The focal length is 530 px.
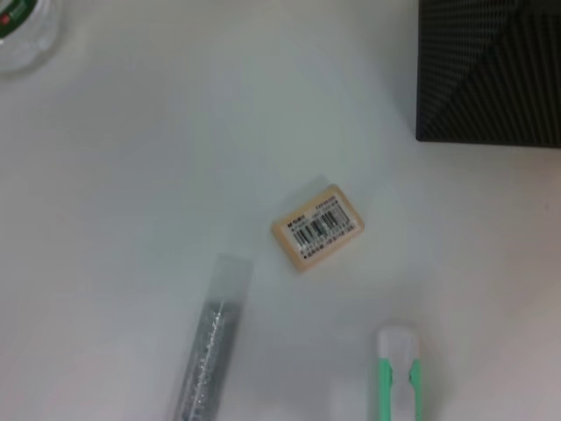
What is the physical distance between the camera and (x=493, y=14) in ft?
0.48

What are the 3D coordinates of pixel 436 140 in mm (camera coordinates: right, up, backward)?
(63, 30, -224)

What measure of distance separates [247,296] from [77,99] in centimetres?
11.1

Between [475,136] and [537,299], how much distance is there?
7.0 centimetres

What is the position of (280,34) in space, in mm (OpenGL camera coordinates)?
(-3, 78, -235)

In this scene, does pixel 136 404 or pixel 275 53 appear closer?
pixel 136 404

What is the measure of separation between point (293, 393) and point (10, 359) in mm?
110

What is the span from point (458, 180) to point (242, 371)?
118mm

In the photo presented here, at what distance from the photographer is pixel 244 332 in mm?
210

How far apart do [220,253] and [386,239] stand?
0.07 m

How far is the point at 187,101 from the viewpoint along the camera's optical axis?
0.23m

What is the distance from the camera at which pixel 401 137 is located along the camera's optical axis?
22.7 cm

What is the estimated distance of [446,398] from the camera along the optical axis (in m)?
0.21

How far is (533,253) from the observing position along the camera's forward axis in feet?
0.72

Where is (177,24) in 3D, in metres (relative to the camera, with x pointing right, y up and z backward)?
(-0.048, 0.082, -0.235)

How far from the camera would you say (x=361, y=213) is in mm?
220

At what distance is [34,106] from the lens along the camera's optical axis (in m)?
0.23

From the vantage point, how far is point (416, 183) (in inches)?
8.79

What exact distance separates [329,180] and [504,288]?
83 millimetres
